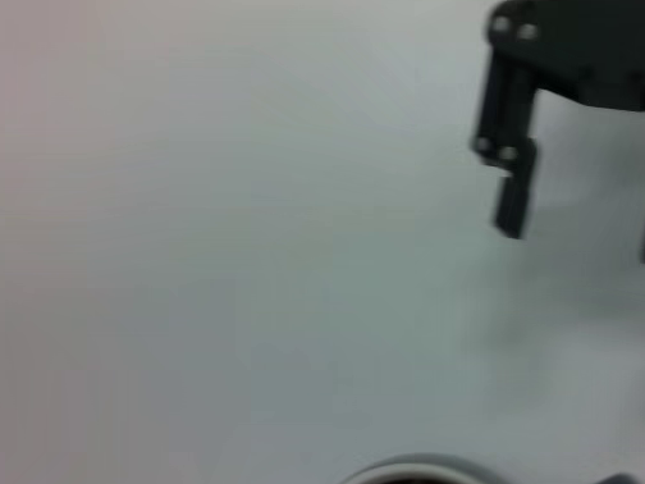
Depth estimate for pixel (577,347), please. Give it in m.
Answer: 0.265
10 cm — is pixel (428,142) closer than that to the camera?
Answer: No.
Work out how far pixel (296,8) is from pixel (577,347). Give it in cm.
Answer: 18.4
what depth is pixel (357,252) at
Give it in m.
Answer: 0.299
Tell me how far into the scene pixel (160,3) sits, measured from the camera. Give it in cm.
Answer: 36.4
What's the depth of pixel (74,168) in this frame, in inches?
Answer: 13.8
